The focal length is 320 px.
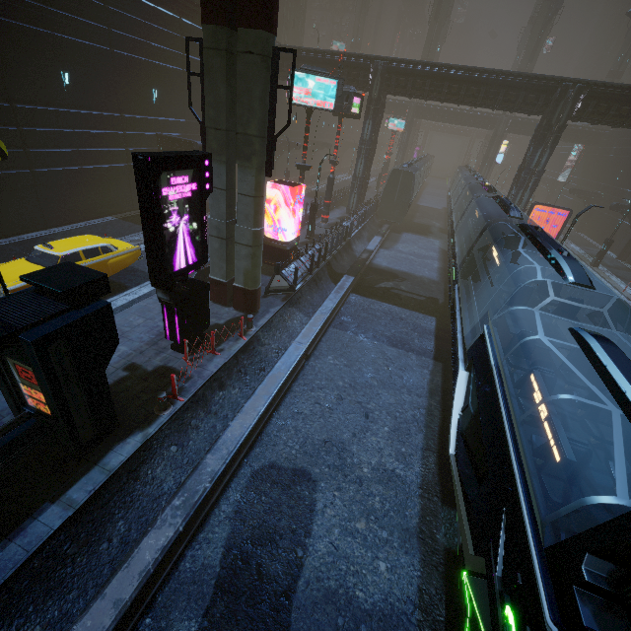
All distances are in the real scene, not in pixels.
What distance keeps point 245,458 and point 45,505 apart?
430 cm

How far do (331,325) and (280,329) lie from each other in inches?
114

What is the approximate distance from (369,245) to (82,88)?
19971 mm

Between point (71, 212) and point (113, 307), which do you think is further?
point (71, 212)

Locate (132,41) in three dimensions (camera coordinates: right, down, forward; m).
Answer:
(-11.00, -16.45, 18.97)

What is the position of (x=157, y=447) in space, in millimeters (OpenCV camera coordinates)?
(-4036, 3357, 8047)

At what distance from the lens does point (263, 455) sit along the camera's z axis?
29.9ft

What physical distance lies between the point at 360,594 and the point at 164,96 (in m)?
29.0

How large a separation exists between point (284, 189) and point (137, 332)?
88.8 feet

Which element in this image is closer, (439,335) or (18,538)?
(18,538)

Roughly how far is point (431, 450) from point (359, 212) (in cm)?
2383

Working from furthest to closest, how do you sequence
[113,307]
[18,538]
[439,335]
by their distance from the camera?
[439,335]
[113,307]
[18,538]

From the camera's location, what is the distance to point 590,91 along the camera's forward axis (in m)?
21.2

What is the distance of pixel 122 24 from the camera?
1816 centimetres

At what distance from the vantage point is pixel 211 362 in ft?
34.4

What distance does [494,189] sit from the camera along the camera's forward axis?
20.8 metres

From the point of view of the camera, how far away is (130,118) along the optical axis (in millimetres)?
20281

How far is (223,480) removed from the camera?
812 centimetres

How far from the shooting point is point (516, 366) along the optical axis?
7.43m

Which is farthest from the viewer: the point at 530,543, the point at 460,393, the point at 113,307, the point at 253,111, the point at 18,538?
the point at 113,307

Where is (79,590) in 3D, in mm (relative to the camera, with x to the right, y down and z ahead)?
(-4461, 5188, 5961)

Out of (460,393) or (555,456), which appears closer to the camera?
(555,456)

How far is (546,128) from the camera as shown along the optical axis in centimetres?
2322
